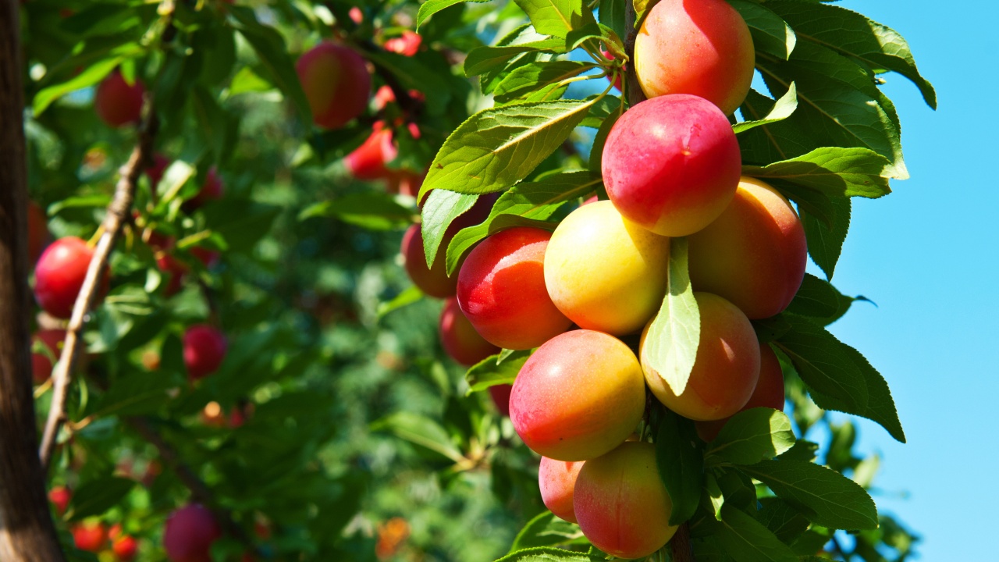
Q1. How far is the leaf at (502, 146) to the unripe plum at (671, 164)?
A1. roughly 0.059 meters

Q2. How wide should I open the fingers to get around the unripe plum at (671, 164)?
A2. roughly 0.037 meters

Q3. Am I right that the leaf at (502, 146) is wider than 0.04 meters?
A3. no

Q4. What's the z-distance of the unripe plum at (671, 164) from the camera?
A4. roughly 0.314 meters

